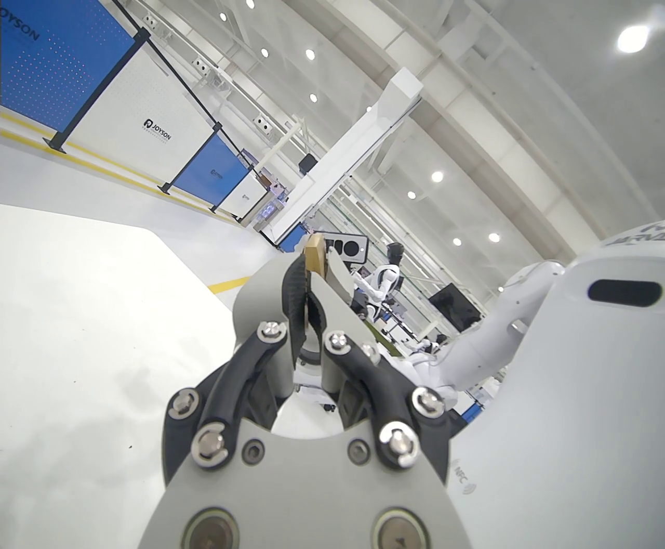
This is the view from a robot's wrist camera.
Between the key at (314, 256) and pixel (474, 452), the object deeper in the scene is pixel (474, 452).
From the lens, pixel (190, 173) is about 11.1 ft away.
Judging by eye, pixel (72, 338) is 1.0 ft from the camera.
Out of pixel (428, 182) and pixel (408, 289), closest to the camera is pixel (428, 182).
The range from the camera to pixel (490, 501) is 0.6 ft.
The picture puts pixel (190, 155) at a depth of 10.3 ft.
